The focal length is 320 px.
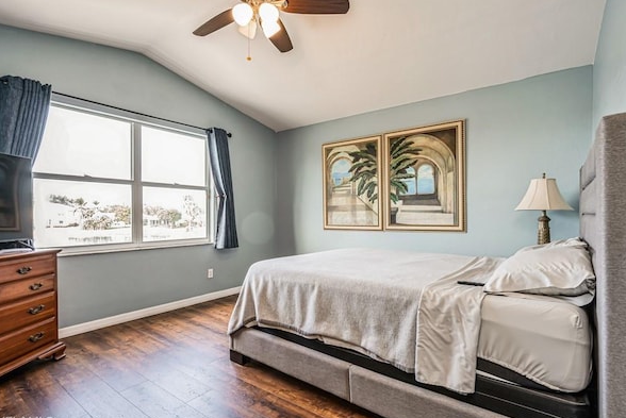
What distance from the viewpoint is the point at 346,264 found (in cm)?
241

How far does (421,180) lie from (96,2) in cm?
350

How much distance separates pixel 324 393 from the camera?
2.02 meters

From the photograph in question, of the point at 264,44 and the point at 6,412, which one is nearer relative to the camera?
the point at 6,412

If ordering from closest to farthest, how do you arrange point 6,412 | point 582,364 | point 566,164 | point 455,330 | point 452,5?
point 582,364 < point 455,330 < point 6,412 < point 452,5 < point 566,164

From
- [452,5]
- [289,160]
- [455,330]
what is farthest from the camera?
[289,160]

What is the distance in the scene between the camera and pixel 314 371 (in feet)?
6.35

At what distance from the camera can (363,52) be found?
10.0 ft

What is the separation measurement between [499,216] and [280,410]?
2734 mm

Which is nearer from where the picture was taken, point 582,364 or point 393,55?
point 582,364

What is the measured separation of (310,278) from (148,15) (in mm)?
2778

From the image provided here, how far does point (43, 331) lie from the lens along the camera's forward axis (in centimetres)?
245

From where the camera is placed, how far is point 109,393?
2.07m

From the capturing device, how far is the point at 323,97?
3.94 m

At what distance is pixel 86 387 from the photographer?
7.00 ft

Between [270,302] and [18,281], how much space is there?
177 centimetres

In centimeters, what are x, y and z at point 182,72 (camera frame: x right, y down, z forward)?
(-158, -166, 389)

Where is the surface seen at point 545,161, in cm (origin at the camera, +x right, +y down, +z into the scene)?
(222, -46, 295)

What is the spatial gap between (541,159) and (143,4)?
152 inches

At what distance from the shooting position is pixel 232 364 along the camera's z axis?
243cm

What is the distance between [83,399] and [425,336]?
6.89 ft

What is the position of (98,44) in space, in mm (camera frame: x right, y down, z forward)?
(-2177, -1679, 3271)

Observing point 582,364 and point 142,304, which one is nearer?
point 582,364
